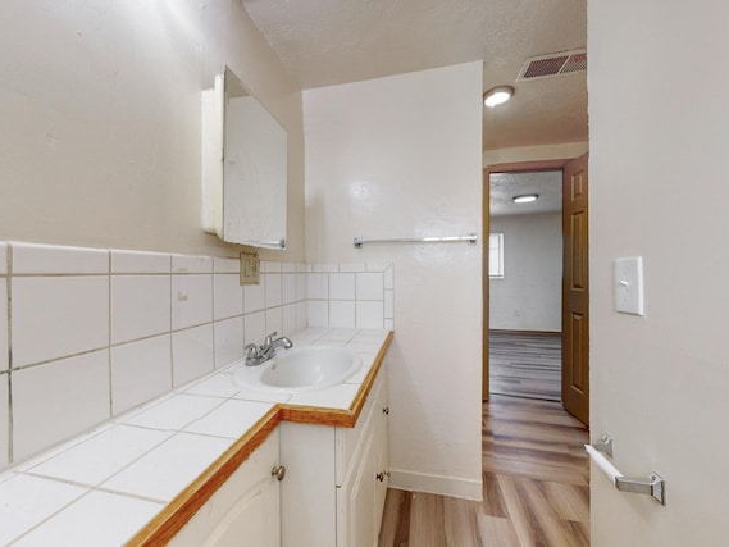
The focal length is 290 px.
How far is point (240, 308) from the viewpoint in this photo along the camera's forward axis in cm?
106

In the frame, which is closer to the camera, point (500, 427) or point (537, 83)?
point (537, 83)

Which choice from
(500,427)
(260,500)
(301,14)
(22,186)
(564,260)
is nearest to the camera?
(22,186)

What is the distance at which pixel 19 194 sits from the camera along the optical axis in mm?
474

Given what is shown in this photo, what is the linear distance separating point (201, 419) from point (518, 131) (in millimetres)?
2639

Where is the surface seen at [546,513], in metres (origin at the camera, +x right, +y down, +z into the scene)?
(0.86, 1.14, 1.42)

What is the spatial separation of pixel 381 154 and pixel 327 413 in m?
1.40

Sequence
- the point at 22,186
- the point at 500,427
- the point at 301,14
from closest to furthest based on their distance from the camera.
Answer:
1. the point at 22,186
2. the point at 301,14
3. the point at 500,427

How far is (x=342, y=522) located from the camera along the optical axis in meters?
0.68

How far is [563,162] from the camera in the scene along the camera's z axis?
8.04 ft

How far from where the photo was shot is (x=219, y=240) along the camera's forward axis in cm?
97

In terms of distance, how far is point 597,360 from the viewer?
0.67 meters

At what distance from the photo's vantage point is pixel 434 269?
5.19 ft

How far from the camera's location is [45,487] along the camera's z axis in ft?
1.34

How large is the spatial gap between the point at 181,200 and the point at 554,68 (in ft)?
6.24

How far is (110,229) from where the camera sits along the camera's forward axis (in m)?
0.62

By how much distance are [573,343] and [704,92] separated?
2.50 meters

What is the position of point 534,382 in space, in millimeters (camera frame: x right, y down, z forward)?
(1728, 1110, 3032)

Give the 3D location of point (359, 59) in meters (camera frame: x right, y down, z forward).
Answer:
(-0.03, -1.09, 1.47)

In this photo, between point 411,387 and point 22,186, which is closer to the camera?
point 22,186

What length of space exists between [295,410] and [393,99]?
163 cm

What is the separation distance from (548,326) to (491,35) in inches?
200
